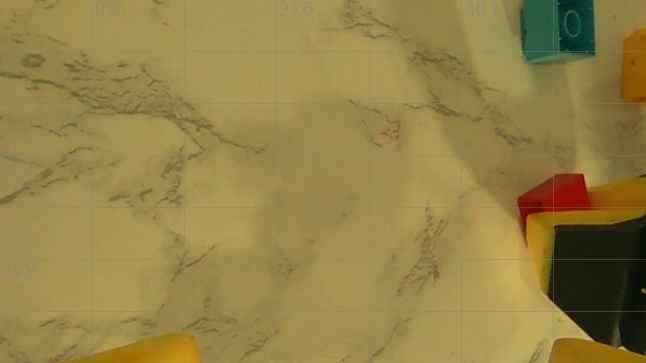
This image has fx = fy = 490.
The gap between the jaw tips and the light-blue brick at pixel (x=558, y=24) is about 207 mm.
